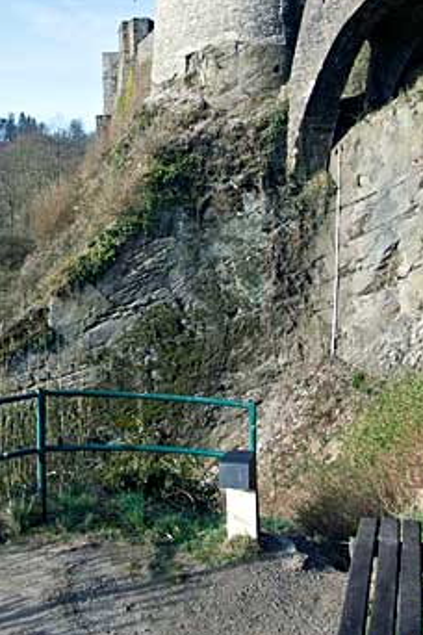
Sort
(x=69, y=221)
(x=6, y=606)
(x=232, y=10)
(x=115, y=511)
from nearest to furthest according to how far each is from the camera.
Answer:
1. (x=6, y=606)
2. (x=115, y=511)
3. (x=232, y=10)
4. (x=69, y=221)

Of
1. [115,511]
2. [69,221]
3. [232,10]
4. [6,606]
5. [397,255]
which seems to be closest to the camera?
[6,606]

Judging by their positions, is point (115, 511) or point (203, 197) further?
point (203, 197)

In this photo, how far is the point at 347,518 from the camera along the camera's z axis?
607 centimetres

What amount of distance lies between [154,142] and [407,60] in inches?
199

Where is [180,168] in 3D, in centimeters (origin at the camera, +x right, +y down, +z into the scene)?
(-59, -293, 1480)

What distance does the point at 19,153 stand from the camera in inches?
1133

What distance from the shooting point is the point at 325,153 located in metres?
14.7

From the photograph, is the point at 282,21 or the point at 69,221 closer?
the point at 282,21

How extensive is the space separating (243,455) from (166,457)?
8.96 feet

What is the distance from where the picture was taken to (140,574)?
4.90 metres

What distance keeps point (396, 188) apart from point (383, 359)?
2.79 meters

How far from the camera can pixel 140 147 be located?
52.1 ft

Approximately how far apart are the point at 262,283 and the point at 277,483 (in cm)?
521

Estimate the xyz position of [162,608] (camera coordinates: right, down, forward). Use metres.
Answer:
(-0.29, 1.57, 4.51)

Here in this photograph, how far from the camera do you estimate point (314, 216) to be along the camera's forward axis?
14.6 meters

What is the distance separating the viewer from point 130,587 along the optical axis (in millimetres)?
4732

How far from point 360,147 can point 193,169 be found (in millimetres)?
3182

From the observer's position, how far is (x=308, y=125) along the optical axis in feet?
47.8

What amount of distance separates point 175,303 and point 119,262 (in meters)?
1.29

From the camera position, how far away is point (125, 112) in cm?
2042

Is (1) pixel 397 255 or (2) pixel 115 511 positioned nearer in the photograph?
(2) pixel 115 511

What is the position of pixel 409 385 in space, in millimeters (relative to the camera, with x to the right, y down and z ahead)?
(2178, 705, 9071)
